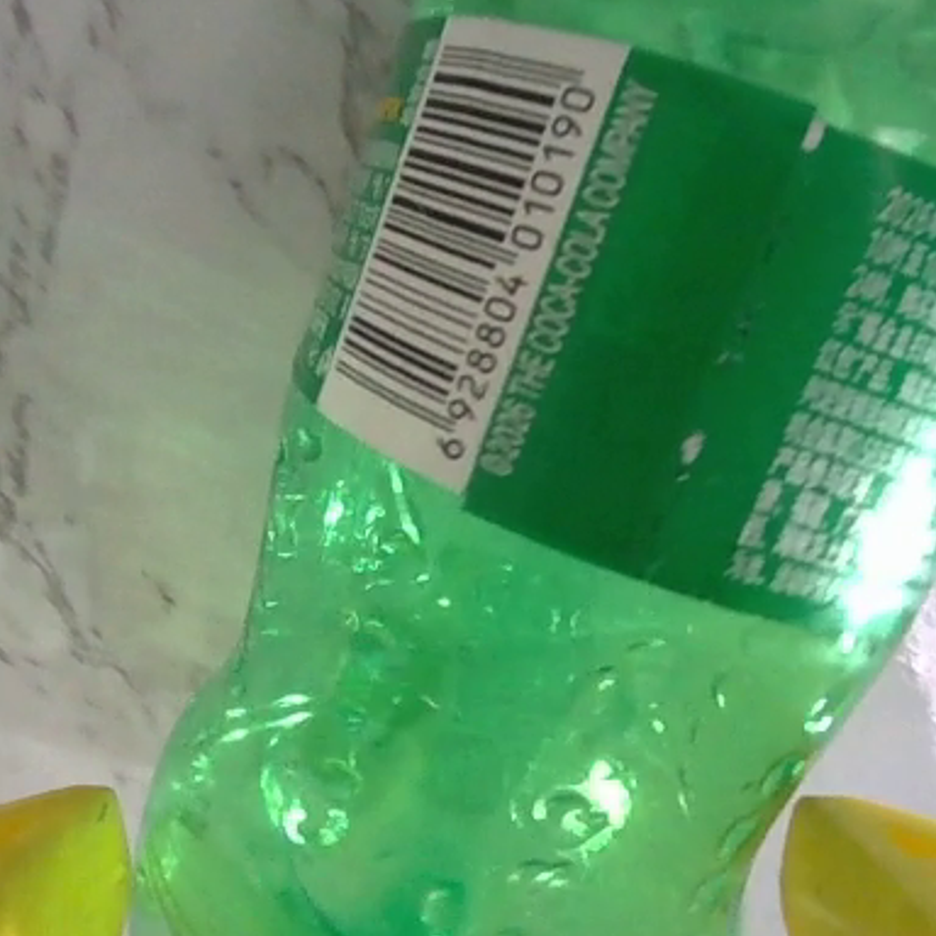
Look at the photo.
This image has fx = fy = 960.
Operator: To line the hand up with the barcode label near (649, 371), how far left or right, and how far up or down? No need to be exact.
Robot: Right by 1 centimeter; up by 5 centimeters.
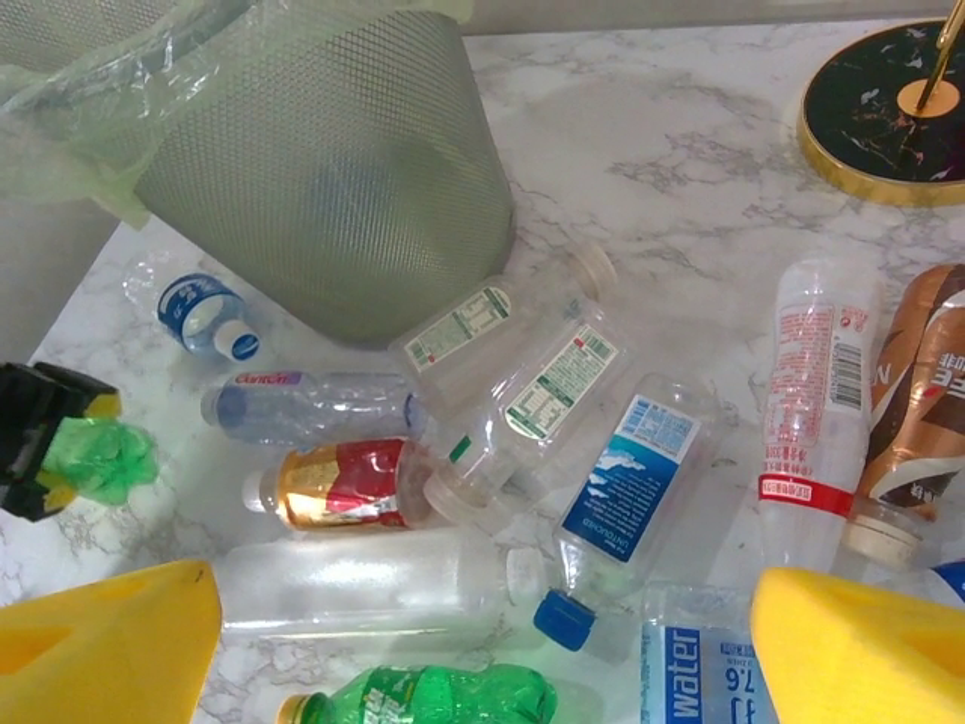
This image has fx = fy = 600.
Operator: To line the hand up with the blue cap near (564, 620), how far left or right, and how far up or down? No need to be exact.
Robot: Right by 4 centimeters; down by 19 centimeters.
